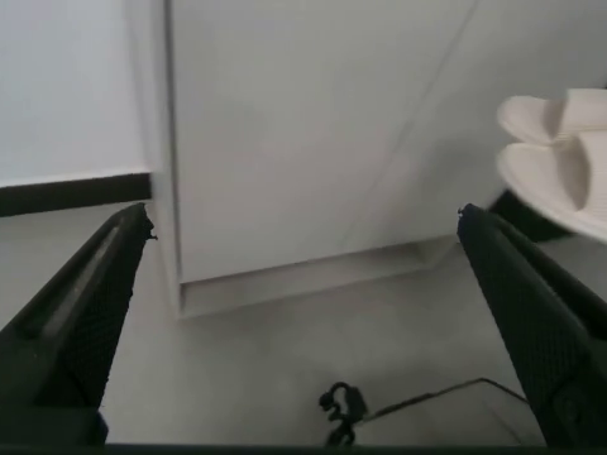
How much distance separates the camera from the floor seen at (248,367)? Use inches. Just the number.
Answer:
22.0
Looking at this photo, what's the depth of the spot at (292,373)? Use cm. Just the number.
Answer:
56.9
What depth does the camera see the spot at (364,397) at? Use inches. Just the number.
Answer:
22.6
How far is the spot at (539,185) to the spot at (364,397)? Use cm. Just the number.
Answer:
44.2
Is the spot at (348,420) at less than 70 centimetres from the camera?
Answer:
yep
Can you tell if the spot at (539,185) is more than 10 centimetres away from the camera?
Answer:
yep
